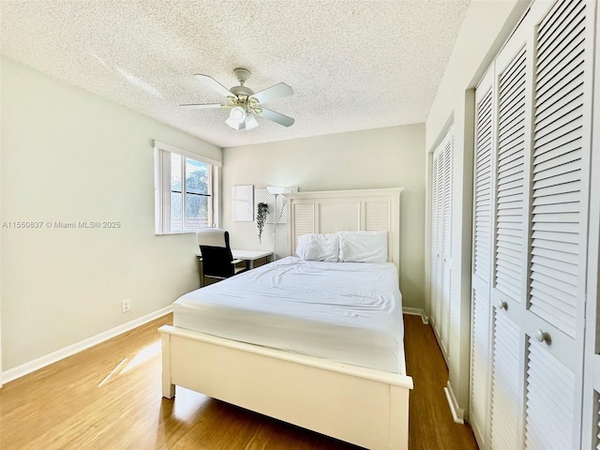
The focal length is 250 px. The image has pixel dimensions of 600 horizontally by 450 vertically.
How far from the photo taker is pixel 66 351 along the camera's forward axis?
7.55ft

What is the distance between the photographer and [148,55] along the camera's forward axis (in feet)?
6.29

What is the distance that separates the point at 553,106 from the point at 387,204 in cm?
256

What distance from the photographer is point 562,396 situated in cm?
73

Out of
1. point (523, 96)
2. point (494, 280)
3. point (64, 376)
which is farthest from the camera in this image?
point (64, 376)

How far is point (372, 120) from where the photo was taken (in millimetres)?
3205

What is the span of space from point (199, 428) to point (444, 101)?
9.89 ft

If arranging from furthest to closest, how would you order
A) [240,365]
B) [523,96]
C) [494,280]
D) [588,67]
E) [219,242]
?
[219,242] > [240,365] > [494,280] > [523,96] > [588,67]

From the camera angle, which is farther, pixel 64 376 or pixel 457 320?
pixel 64 376

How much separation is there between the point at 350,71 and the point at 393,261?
7.52 feet

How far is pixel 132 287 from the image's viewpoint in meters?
2.94

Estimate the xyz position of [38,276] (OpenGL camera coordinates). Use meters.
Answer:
(-2.28, -0.45, -2.15)

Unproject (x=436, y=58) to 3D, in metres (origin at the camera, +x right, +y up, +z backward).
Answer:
(1.08, 1.32, -1.94)

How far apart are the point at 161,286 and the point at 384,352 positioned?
10.1ft

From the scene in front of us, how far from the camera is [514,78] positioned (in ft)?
3.50

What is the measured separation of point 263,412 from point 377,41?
2563 mm

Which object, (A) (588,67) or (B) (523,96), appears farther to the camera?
(B) (523,96)

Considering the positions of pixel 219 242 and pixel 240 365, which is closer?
pixel 240 365

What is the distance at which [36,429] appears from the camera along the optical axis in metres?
1.49

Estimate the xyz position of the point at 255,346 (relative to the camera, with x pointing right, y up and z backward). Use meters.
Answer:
(-0.27, -0.75, -1.51)

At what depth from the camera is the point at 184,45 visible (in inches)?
70.8

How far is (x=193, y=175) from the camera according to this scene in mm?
3908

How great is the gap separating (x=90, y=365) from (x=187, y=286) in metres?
1.63
